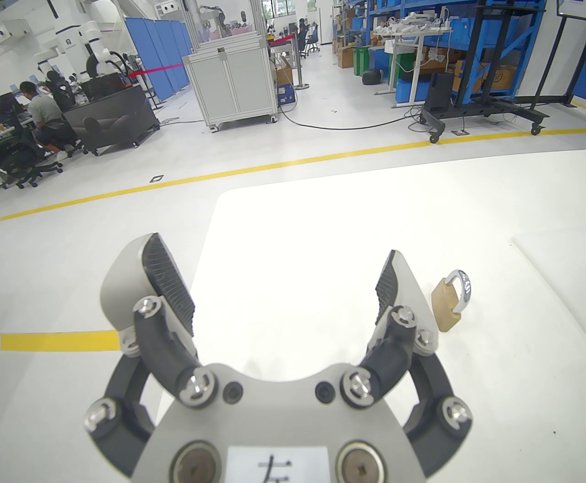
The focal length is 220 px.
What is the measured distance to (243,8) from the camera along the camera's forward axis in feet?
7.45

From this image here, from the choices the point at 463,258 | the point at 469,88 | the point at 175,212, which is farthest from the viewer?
the point at 469,88

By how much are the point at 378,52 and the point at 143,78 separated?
16.362 ft

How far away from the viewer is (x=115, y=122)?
265.8 centimetres

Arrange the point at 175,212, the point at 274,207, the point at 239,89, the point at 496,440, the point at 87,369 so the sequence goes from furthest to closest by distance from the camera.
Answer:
the point at 239,89 > the point at 175,212 > the point at 87,369 > the point at 274,207 > the point at 496,440

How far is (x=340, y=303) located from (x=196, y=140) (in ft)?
10.02

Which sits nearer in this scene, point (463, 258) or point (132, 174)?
point (463, 258)

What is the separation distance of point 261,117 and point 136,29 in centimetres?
439.8

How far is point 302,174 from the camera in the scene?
177.2 cm

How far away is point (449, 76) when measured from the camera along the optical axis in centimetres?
169.7

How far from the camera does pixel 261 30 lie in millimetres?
2176

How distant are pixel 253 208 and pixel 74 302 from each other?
147.7 centimetres

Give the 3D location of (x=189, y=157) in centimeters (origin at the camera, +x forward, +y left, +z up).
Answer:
(238.6, 105.2, 93.6)

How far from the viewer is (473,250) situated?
27.3 cm

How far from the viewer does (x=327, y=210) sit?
1.199 ft

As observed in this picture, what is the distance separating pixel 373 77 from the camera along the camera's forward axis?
10.940ft

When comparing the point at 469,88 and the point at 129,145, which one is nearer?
the point at 469,88

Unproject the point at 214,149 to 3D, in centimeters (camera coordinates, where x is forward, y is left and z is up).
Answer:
(240.1, 77.1, 102.0)

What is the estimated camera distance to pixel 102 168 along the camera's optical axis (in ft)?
8.60

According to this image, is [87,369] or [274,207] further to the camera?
[87,369]

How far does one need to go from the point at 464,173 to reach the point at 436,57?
291.2 centimetres

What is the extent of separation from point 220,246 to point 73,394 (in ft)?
3.78

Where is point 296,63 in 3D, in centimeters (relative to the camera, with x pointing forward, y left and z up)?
(396.1, -22.2, 333.0)
